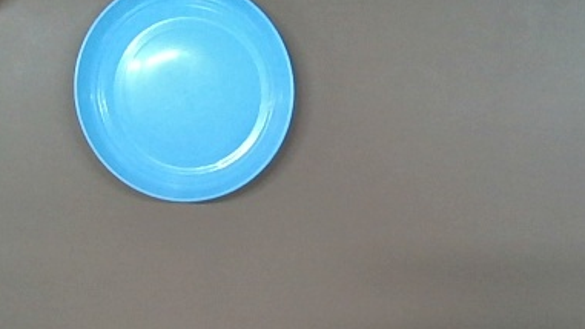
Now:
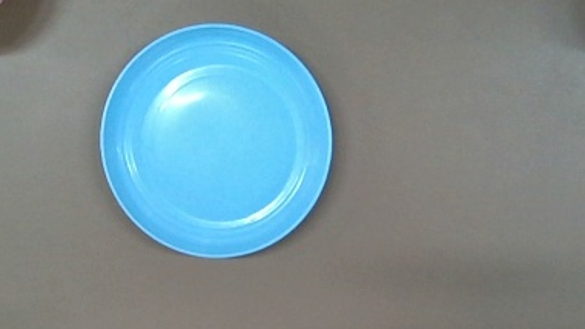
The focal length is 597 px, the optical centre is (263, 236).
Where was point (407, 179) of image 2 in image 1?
[368, 121]
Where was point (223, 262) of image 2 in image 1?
[196, 207]
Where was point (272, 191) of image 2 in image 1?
[240, 137]
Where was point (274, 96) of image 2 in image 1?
[238, 45]
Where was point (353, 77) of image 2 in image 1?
[313, 25]
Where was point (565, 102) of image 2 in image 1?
[516, 43]
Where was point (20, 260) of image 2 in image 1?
[3, 212]
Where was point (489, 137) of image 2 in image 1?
[444, 79]
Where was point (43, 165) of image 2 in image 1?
[21, 119]
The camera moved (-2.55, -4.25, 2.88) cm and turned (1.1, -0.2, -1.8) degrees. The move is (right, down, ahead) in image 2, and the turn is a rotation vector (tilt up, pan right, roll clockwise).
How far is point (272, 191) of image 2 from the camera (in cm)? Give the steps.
Same point in image 1: (240, 137)
Lens distortion: small
With the camera's turn undone = (240, 137) rotated by (-1.1, 0.2, 1.8) degrees = (245, 148)
Shift in y = 148 - 191 = -43 px
Pixels from centre = 148 - 236 = -88 px
Depth = (focal length * move down - pixels from centre * move ahead) / shift = (597 * (-4.25) - (-88) * 2.88) / (-43) = (-2537.25 - (-253.44)) / (-43) = -2283.81 / (-43) = 53.1 cm
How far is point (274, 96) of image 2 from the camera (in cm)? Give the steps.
Same point in image 1: (238, 45)
Lens distortion: small
With the camera's turn undone = (238, 45) rotated by (-1.1, 0.2, 1.8) degrees = (246, 57)
Shift in y = 57 - 96 = -39 px
Pixels from centre = 57 - 236 = -179 px
Depth = (focal length * move down - pixels from centre * move ahead) / shift = (597 * (-4.25) - (-179) * 2.88) / (-39) = (-2537.25 - (-515.52)) / (-39) = -2021.73 / (-39) = 51.8 cm
